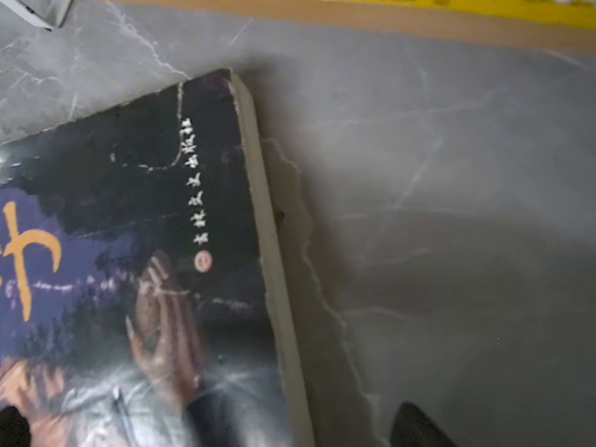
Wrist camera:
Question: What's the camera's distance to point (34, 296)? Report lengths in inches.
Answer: Approximately 5.2 in.

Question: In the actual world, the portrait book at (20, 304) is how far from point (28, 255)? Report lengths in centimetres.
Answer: Approximately 1.5 cm.

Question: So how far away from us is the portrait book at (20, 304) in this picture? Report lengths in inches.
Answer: Approximately 5.2 in.

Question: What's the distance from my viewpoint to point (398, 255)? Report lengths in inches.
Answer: Approximately 5.1 in.

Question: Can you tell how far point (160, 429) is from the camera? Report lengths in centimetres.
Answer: Approximately 11.8 cm.

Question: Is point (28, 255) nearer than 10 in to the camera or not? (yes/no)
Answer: Yes.

